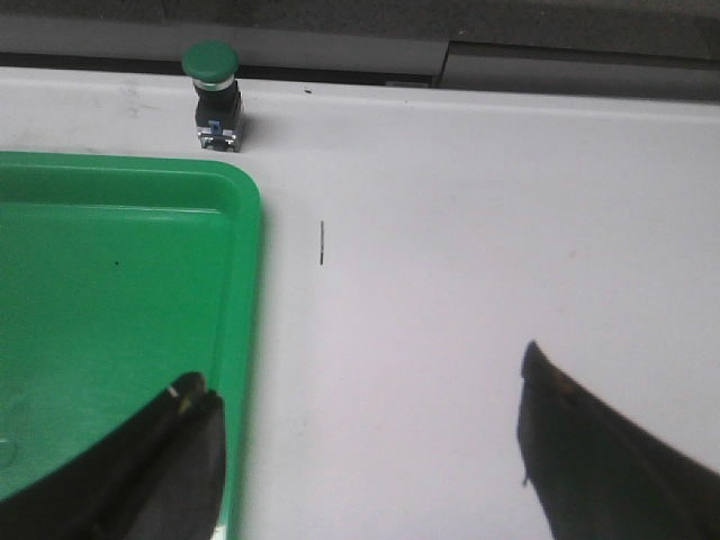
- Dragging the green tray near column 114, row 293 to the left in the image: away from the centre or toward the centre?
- Away from the centre.
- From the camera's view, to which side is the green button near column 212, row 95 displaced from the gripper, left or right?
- Left.
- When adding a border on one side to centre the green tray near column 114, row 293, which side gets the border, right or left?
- Left.
